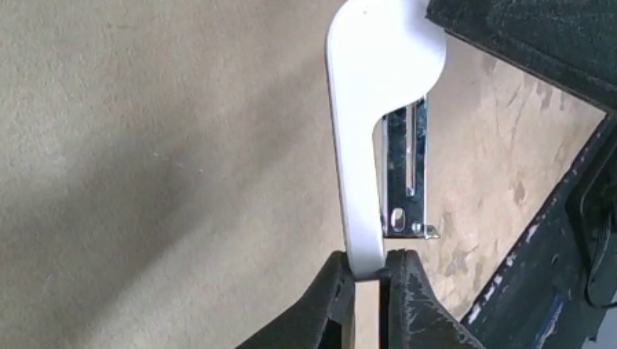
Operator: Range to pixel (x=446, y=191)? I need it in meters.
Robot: roughly 0.266 m
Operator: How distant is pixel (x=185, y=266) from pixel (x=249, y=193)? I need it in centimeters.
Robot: roughly 3.0 cm
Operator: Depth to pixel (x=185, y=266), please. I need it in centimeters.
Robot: roughly 17.7 cm
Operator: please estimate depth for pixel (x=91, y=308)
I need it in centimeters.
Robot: roughly 16.0 cm
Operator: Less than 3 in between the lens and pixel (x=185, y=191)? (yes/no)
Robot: no
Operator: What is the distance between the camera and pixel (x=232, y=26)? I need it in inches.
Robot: roughly 7.1 in
